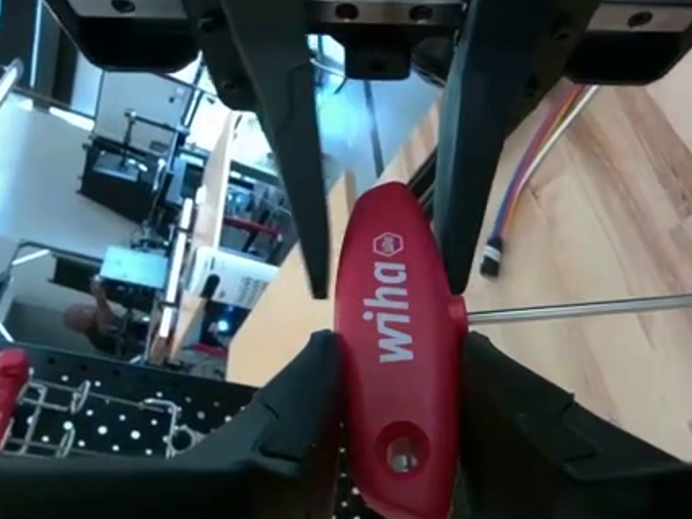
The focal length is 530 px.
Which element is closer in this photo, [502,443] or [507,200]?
[502,443]

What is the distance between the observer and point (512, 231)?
532 mm

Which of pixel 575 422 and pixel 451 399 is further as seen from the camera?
pixel 451 399

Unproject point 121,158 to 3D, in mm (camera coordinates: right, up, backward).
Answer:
(-1815, 817, -4273)

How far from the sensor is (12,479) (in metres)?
0.035

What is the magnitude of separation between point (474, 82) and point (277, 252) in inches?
169.60

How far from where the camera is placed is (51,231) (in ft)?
13.455

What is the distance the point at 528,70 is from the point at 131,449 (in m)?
0.410

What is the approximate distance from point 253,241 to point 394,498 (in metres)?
4.393

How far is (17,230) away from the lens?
403.4cm

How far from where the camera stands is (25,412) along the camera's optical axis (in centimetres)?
39.8

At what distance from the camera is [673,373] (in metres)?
0.345

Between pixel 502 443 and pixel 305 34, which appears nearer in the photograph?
pixel 502 443

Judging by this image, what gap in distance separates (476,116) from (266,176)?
4131 mm

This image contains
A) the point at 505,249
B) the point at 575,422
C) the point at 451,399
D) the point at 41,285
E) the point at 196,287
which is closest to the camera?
the point at 575,422

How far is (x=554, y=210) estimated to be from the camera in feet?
1.599

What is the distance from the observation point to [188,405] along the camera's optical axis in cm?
45.1

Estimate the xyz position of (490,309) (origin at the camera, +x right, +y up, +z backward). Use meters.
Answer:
(0.143, -0.050, -0.520)

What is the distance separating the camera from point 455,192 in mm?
120

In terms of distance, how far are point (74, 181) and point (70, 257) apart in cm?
69.5

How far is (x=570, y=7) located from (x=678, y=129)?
0.335m

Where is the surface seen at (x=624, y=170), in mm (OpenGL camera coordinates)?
(227, 73, -427)

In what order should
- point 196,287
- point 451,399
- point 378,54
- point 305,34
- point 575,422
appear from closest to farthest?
point 575,422 → point 451,399 → point 305,34 → point 378,54 → point 196,287
